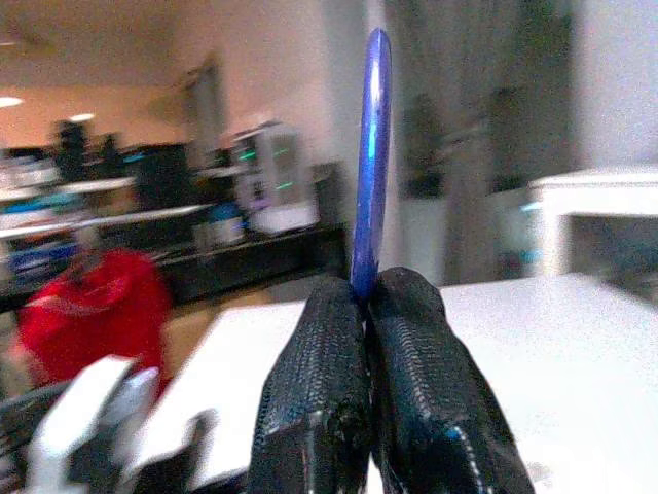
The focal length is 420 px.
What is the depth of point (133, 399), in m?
0.19
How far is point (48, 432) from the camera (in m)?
0.17
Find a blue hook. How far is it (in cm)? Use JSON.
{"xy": [368, 154], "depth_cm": 7.8}
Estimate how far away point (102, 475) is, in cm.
17.0
